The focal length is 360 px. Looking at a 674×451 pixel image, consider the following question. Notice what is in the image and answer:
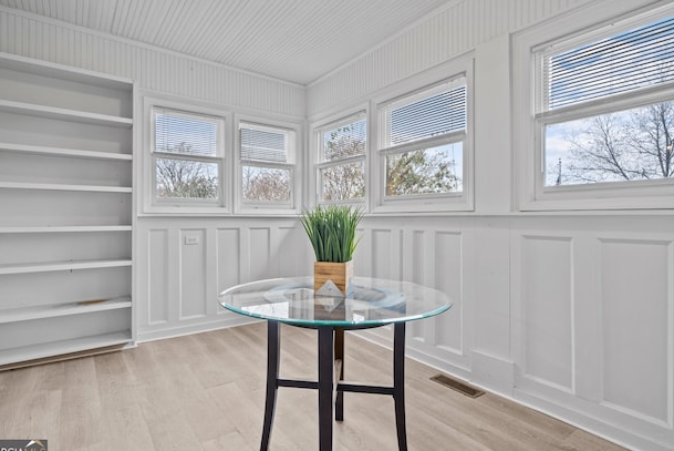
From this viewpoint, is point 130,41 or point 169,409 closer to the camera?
point 169,409

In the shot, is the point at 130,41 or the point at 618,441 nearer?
the point at 618,441

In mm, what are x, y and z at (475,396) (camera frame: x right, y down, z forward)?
(899, 1109, 2329)

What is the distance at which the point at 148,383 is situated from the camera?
2451 millimetres

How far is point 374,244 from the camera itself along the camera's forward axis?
3.42m

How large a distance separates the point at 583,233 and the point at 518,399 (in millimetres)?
1109

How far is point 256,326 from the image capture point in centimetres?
387

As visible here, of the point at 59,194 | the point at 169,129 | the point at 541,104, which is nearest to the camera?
the point at 541,104

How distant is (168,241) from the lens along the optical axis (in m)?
3.45

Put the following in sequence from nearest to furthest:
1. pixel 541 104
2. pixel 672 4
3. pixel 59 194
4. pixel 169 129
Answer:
pixel 672 4, pixel 541 104, pixel 59 194, pixel 169 129

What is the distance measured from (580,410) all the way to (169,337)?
3.32 meters

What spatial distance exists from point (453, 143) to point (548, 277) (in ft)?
3.98

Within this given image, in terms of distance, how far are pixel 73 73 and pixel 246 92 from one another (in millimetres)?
1571

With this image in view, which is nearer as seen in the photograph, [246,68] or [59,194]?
[59,194]

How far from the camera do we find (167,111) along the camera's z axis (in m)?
3.52

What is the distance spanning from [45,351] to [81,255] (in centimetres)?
80

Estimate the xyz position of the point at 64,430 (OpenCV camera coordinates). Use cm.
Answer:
(-146, 110, 188)

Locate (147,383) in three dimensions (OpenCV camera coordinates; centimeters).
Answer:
(-132, 110, 245)

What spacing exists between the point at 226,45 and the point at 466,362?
3.44 metres

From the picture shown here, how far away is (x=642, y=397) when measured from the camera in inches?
71.6

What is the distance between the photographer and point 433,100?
117 inches

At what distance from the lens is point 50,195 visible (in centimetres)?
296

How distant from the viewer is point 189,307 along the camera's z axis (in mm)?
3593
